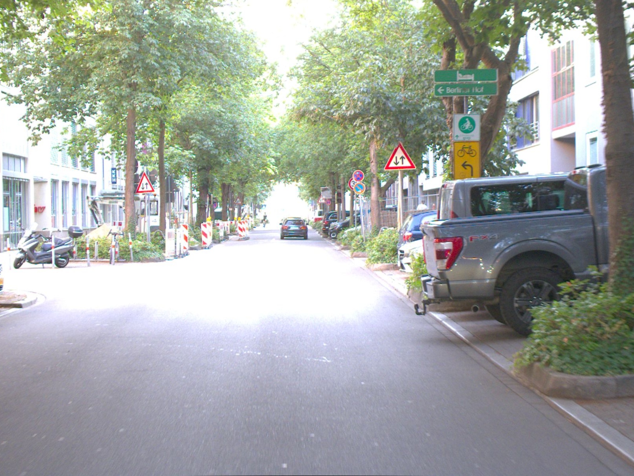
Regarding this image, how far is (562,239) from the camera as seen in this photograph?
15983 mm

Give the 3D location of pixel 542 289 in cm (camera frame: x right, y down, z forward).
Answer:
(265, 61, 1603)

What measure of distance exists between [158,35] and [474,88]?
940 inches

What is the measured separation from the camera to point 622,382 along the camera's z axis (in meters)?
10.8

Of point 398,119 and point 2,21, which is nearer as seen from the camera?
point 2,21

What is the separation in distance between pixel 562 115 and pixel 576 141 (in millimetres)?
976

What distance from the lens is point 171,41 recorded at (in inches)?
1664

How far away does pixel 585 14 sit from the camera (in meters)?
21.0

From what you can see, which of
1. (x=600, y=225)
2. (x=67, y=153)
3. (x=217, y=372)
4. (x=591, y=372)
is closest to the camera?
(x=591, y=372)

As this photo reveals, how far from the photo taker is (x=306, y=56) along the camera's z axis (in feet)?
157

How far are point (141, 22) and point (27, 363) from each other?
2892 cm

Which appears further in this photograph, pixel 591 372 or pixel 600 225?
pixel 600 225

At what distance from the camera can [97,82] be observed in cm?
4472

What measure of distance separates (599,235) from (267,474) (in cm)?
882

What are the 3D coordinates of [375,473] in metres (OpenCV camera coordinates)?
(0.35, 1.39, 8.08)

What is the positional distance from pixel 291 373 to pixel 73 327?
624 cm

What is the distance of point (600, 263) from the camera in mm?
15931

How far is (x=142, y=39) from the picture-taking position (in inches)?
1719

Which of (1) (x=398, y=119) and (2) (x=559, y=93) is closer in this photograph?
(1) (x=398, y=119)

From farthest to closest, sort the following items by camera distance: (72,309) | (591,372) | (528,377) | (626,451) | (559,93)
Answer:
(559,93)
(72,309)
(528,377)
(591,372)
(626,451)

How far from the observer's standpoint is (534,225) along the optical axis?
1607cm

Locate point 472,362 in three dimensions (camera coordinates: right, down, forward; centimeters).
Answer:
(162, 129, 1418)

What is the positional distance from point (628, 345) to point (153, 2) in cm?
3390
